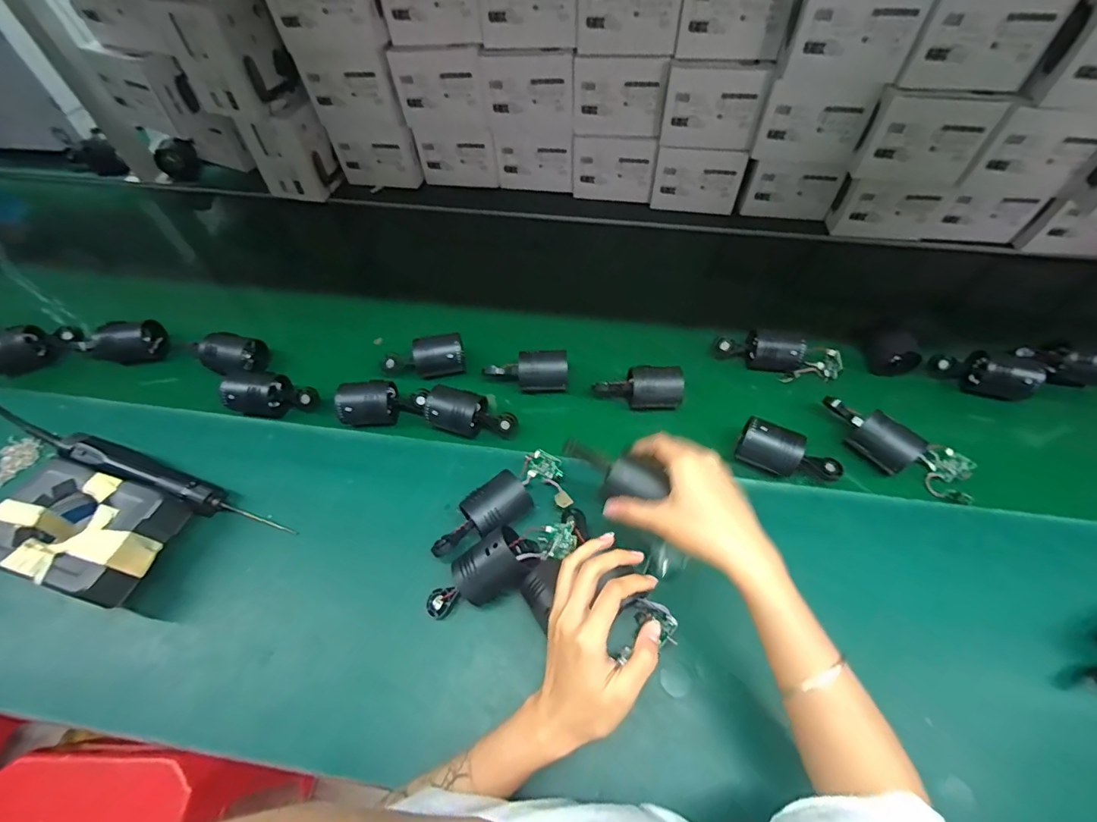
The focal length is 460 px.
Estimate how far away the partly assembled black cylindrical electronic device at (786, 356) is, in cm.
64.7
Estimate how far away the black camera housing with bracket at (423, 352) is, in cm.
64.6
